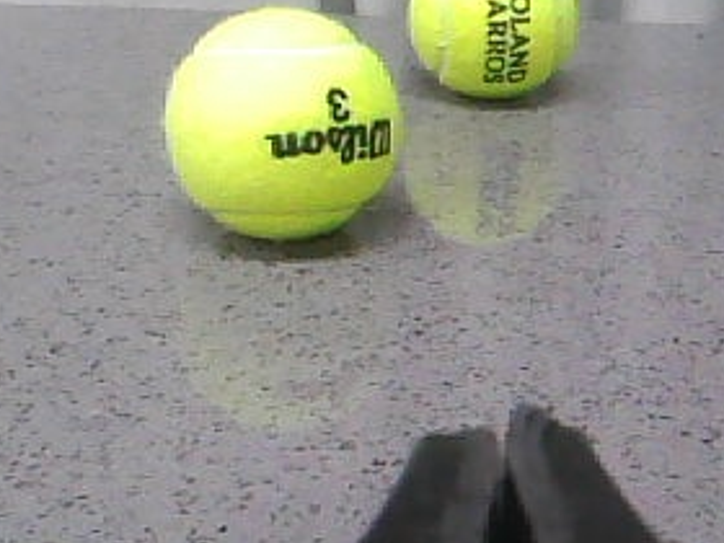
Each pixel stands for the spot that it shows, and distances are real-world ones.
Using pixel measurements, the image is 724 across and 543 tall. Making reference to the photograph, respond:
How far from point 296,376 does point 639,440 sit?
0.085 meters

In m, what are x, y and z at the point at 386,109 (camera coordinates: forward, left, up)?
(0.367, -0.007, 0.047)

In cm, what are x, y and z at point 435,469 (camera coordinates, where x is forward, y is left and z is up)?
(10.9, -0.6, -1.7)

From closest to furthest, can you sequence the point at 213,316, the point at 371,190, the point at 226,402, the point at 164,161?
the point at 226,402 < the point at 213,316 < the point at 371,190 < the point at 164,161

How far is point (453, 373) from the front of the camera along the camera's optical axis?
315mm

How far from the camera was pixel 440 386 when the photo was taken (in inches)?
12.16

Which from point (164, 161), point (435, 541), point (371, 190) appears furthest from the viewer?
point (164, 161)

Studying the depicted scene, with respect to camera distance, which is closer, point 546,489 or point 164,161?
point 546,489

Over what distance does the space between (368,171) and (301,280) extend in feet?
0.120

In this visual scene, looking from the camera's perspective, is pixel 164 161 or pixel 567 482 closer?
pixel 567 482

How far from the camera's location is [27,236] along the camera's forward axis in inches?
15.43

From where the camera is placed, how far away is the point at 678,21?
25.45 inches

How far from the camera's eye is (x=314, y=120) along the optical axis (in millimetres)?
350

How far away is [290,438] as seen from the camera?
0.951 feet

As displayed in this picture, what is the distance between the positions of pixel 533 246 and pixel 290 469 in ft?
0.443

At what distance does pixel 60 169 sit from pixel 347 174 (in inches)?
4.96

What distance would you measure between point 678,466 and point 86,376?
5.60 inches

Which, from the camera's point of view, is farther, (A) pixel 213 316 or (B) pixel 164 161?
(B) pixel 164 161

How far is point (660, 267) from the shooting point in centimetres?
37.1

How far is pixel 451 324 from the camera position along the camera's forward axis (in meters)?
0.339

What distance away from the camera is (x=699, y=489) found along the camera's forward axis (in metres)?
0.268

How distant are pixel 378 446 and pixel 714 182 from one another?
203 mm

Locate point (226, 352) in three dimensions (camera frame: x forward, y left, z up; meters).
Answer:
(0.326, 0.034, -0.020)
